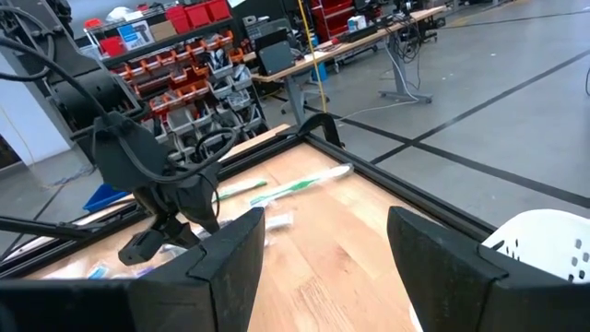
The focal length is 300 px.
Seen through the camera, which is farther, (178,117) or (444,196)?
(178,117)

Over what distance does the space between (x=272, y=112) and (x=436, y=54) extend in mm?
2299

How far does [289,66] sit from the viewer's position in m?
2.156

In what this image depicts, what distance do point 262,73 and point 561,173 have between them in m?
1.858

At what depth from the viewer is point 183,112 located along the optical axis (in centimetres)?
206.6

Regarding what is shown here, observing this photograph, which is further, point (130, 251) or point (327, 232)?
point (327, 232)

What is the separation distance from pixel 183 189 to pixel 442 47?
15.396 feet

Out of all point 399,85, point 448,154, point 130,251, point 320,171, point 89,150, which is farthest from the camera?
point 399,85

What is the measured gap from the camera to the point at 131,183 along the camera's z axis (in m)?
0.310

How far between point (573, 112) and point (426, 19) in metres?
1.386

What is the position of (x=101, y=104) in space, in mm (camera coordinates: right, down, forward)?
(-220, -71, 335)

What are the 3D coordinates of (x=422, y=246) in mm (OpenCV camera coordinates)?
(34, 21, 81)

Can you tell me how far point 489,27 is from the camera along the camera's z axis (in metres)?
4.261

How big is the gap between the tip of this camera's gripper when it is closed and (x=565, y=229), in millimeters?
225

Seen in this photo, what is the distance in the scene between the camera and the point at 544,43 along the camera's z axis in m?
3.078

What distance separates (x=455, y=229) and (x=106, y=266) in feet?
1.711

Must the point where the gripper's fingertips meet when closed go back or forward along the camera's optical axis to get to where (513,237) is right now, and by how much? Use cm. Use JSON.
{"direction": "forward", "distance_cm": 11.9}

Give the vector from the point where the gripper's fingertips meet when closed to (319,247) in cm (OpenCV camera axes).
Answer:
(1.9, 8.4, 27.7)

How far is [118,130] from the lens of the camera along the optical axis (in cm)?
29.1

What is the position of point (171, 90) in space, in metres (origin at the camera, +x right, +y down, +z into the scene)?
(-0.856, -0.531, 2.050)

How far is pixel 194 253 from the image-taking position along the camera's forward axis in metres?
0.069

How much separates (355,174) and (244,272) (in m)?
0.443

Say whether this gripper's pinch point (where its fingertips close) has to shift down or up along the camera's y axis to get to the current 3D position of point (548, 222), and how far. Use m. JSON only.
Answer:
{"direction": "down", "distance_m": 0.023}

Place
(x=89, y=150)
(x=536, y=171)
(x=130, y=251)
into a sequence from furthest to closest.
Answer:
(x=536, y=171)
(x=130, y=251)
(x=89, y=150)

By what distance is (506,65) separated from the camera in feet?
9.577

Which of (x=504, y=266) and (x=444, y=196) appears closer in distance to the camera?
(x=504, y=266)

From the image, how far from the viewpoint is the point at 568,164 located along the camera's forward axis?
153.5 cm
